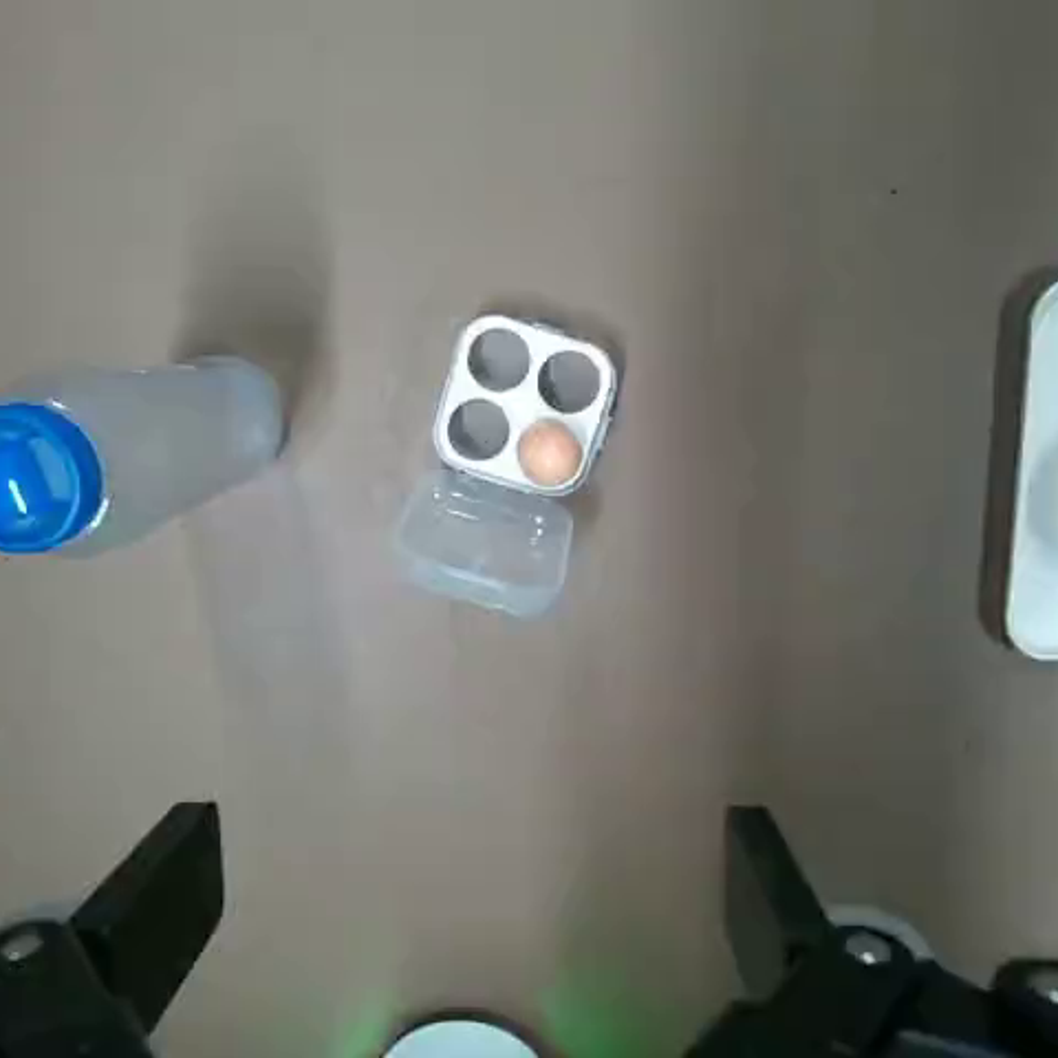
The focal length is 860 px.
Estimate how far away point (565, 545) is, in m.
0.53
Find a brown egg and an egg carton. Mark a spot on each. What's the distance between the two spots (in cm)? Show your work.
Brown egg: pixel (547, 450), depth ≈ 53.8 cm
Egg carton: pixel (523, 373), depth ≈ 56.0 cm
Offset in the image plane ≈ 5.5 cm
Depth offset = 56.0 - 53.8 = 2.2 cm
Straight-line distance = sqrt(offset in the image plane^2 + depth offset^2) = sqrt(5.5^2 + 2.2^2) = 5.9 cm
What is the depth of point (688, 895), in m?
0.67
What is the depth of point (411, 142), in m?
0.55
